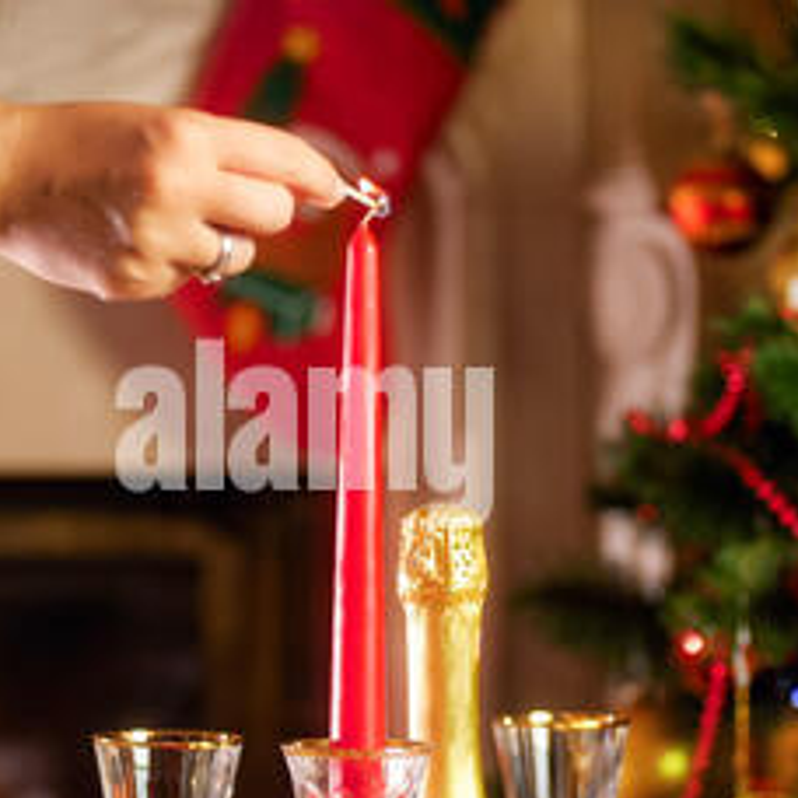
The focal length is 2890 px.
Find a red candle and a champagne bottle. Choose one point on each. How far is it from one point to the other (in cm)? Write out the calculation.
Red candle: pixel (362, 512), depth ~ 110.7 cm
Champagne bottle: pixel (446, 694), depth ~ 117.5 cm
Gap in the image plane ~ 8.3 cm
Depth gap = 117.5 - 110.7 = 6.8 cm
Distance = sqrt(gap in the image plane**2 + depth gap**2) = sqrt(8.3**2 + 6.8**2) = 10.7 cm
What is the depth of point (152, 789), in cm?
117.0
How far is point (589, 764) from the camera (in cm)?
119.6
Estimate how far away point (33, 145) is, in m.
1.222
